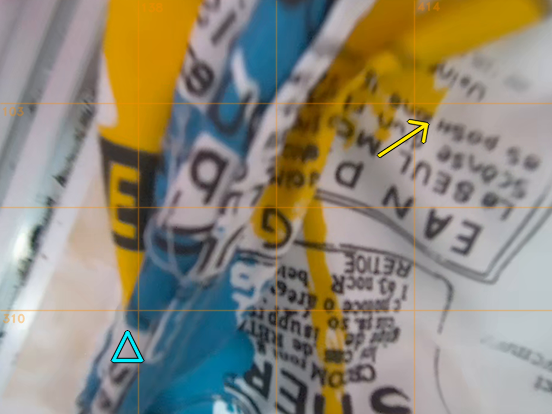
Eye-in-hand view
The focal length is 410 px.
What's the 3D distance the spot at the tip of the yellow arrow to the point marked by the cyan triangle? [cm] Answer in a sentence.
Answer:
Measured in 3D, the distance from the spot at the tip of the yellow arrow to the point marked by the cyan triangle is 6.1 cm.
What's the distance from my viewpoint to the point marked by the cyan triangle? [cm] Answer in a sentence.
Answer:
The estimated depth of the point marked by the cyan triangle from the camera is 6.5 cm.
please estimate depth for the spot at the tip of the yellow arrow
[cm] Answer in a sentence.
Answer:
The scene depth at the spot at the tip of the yellow arrow is 7.0 cm.
